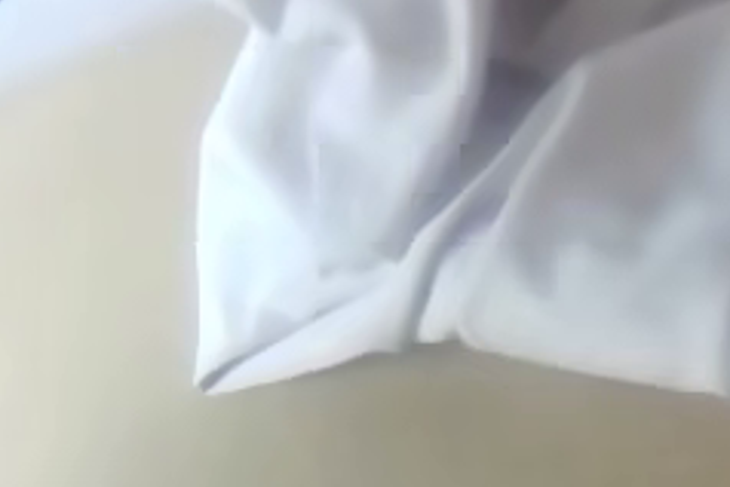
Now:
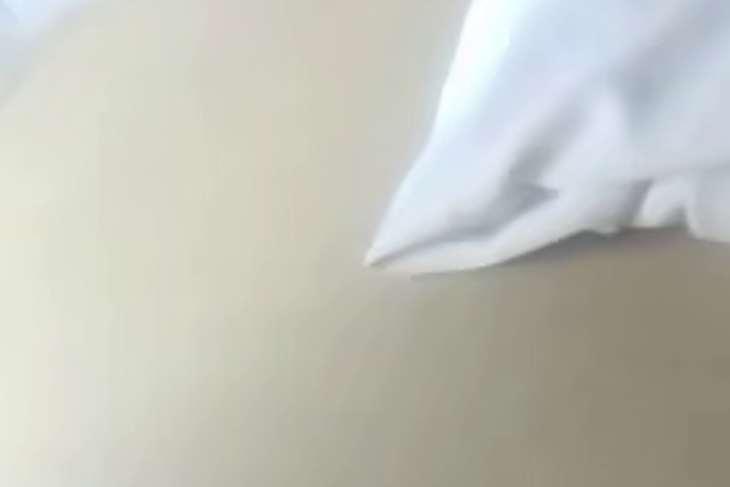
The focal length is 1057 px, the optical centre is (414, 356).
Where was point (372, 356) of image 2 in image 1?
[198, 475]
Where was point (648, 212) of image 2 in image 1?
[426, 328]
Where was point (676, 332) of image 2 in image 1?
[462, 437]
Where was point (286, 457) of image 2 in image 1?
out of view
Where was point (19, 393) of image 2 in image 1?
out of view
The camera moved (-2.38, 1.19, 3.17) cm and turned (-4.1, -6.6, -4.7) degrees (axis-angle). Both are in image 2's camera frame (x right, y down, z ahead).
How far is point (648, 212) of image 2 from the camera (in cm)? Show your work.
In image 1: (426, 328)
Lens distortion: small
Corrected for the turn = (426, 328) rotated by (4.1, 6.6, 4.7) degrees = (554, 258)
Parallax in x = 554 - 648 = -94 px
Pixels from centre = 554 - 414 = 140 px
Depth = (focal length · move right - pixels from centre · move ahead) / parallax = (1057 · (-2.38) - 140 · 3.17) / (-94) = (-2515.66 - 443.8) / (-94) = -2959.46 / (-94) = 31.5 cm
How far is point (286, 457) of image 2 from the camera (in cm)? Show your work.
In image 1: out of view, so can't triangulate
Estimated depth ≈ 36.6 cm
